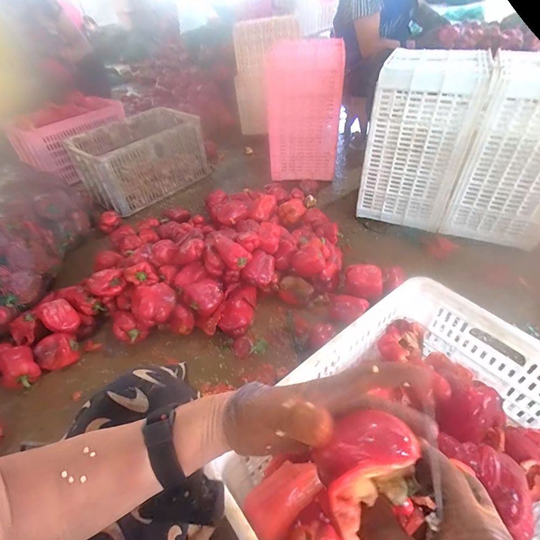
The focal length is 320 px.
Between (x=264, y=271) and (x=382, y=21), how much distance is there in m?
1.459

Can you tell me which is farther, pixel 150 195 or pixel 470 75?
pixel 150 195

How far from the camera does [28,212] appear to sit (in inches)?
41.25

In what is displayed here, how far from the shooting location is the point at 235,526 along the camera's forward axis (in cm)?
36.9

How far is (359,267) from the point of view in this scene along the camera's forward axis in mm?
932

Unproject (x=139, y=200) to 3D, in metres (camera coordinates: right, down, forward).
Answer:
(-0.561, -0.297, 1.378)

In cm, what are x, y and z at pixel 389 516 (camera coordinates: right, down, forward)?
(8.0, 16.4, 21.4)

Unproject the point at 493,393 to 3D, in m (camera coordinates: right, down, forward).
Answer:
(0.360, 0.199, 0.518)

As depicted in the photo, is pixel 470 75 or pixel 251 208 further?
pixel 251 208

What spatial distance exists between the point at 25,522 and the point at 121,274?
761mm

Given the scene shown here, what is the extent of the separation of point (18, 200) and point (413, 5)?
6.182 feet

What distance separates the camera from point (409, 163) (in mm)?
1048

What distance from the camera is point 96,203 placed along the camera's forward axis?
56.97 inches

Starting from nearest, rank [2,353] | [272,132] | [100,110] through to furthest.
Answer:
[2,353]
[272,132]
[100,110]

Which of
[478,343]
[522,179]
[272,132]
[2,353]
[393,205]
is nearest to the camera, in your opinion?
[478,343]

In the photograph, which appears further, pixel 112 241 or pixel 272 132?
pixel 272 132

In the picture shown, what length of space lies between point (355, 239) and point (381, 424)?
990 millimetres

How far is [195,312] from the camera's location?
86.8cm

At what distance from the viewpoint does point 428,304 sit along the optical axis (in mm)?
641

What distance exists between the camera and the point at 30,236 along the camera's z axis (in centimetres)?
101.7

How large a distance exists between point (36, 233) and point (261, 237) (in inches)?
28.32

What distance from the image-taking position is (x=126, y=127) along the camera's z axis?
5.055 ft

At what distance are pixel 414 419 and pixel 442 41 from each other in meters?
1.719
